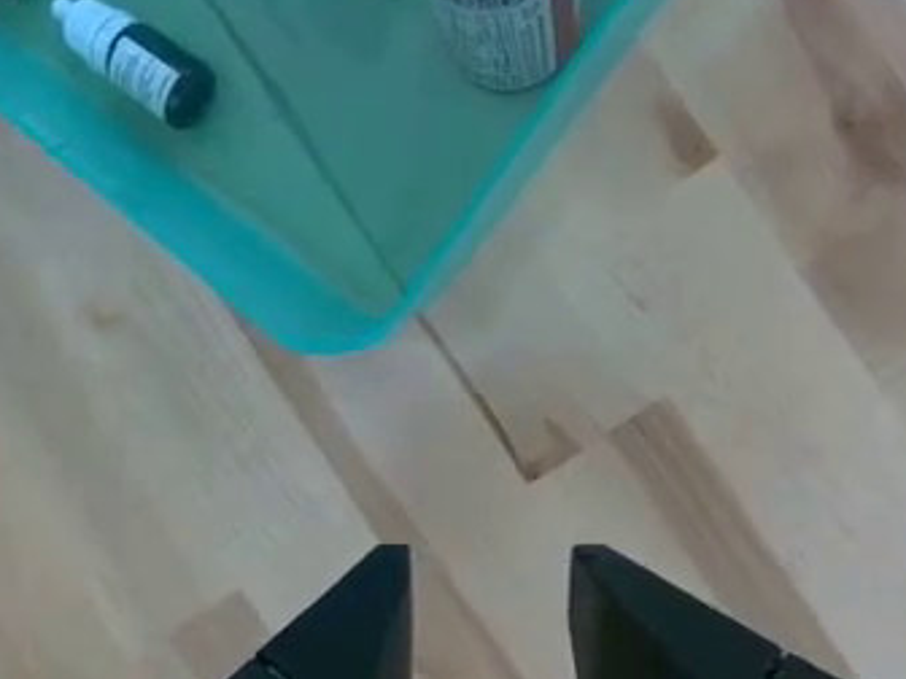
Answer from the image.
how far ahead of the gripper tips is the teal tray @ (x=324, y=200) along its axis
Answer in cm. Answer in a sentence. For the fingertips to be even with the teal tray @ (x=324, y=200), the arm must advance 15.4 centimeters.
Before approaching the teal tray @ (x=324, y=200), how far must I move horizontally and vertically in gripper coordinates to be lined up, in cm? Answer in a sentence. The sideways and vertical offset from the gripper's axis to the teal tray @ (x=324, y=200) is 3.9 centimeters left and 3.3 centimeters up.
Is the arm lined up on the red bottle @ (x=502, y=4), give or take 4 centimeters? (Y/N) N.
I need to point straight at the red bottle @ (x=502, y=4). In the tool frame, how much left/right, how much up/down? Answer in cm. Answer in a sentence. The sideways and vertical offset from the gripper's axis to the red bottle @ (x=502, y=4) is 0.4 centimeters right and 7.6 centimeters up.
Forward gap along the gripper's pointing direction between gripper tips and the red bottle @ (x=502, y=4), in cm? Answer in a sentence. The red bottle @ (x=502, y=4) lies ahead of the gripper tips, along the gripper axis, by 9.6 centimeters.
